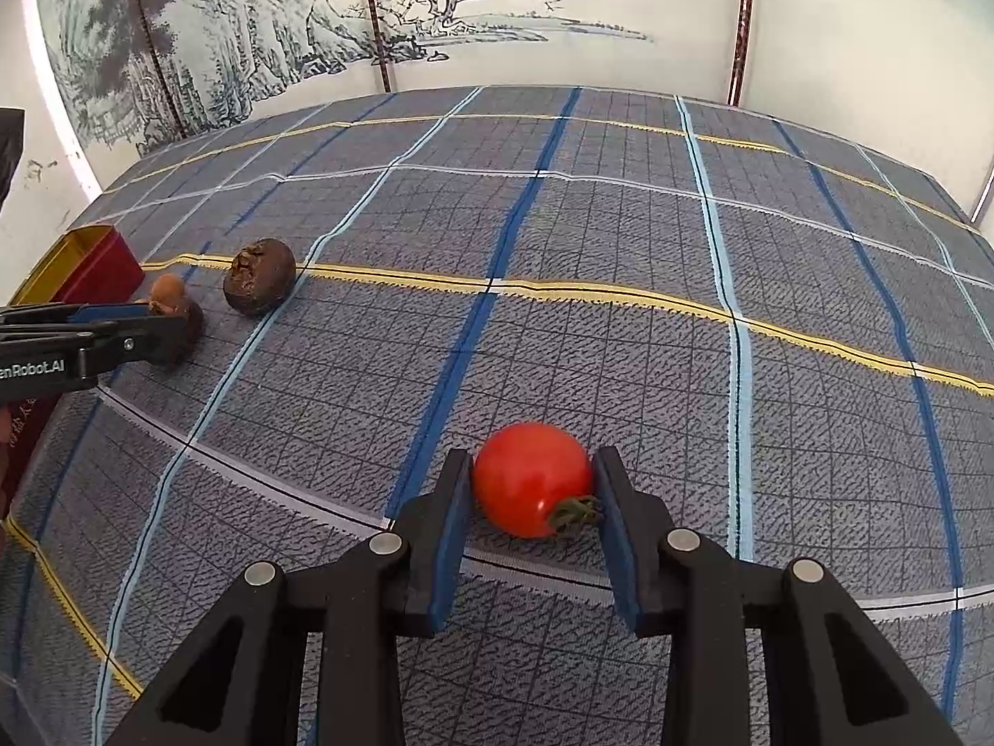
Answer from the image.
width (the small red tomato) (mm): 30
